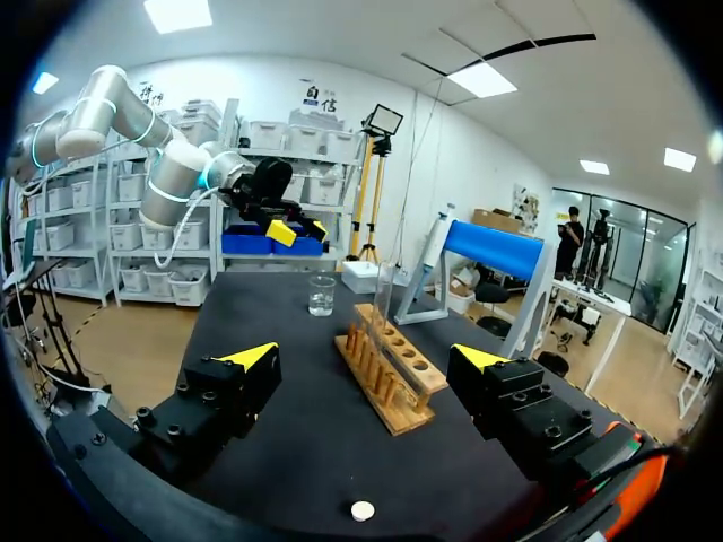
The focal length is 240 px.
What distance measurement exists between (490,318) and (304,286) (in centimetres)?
142.4

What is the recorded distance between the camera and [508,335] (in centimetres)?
31.8

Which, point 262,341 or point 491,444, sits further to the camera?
point 262,341

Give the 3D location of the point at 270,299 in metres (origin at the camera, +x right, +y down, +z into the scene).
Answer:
(-0.258, 0.097, 0.601)

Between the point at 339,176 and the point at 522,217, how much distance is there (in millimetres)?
3983

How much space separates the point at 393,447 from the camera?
0.771 ft

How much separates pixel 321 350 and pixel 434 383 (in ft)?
0.804

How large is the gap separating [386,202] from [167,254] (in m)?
2.356

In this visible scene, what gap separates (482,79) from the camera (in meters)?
1.758

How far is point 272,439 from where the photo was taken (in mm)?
220

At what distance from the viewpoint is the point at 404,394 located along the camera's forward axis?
320 millimetres

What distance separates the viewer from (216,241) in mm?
1634

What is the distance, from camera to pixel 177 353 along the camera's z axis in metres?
1.139

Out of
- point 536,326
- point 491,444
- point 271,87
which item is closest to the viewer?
point 491,444

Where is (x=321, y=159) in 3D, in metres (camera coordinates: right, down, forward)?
(-0.364, -0.840, 1.777)

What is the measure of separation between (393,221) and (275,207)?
2.520 metres

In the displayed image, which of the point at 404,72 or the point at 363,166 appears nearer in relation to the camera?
the point at 363,166

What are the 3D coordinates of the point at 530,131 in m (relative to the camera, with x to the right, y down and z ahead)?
(2.549, -2.055, 2.624)

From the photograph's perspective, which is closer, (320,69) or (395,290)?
(395,290)

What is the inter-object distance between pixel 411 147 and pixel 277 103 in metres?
1.659

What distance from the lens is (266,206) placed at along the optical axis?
1.229 feet

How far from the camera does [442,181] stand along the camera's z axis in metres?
2.984

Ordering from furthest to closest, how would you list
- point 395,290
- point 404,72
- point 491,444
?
1. point 404,72
2. point 395,290
3. point 491,444
